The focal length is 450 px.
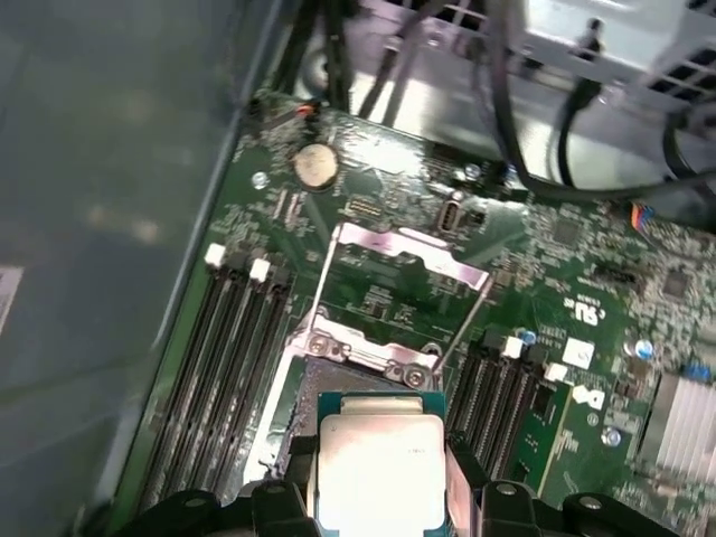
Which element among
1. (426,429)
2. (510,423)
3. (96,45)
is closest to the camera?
(96,45)

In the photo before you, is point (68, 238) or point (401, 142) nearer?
point (68, 238)

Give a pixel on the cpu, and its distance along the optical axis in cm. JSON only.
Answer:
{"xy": [379, 463], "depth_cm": 14.8}

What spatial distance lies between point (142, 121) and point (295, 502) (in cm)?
11.6

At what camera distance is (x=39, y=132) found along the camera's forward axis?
98mm

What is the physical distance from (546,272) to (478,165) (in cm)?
6.1

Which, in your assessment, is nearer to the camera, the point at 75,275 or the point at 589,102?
the point at 75,275

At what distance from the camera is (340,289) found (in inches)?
8.21

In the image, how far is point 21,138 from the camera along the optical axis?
0.307 feet

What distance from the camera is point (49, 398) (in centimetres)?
13.3

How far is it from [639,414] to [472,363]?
0.085m

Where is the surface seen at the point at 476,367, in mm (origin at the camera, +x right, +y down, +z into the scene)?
(55, 43, 203)

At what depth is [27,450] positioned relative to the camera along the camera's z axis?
5.15 inches

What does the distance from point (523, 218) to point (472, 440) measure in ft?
0.349

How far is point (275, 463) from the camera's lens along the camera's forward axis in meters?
0.201

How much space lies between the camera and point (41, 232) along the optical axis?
0.108 meters

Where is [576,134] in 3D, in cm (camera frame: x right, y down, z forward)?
(11.3, -7.1, 22.6)

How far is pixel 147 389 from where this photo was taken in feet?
0.666
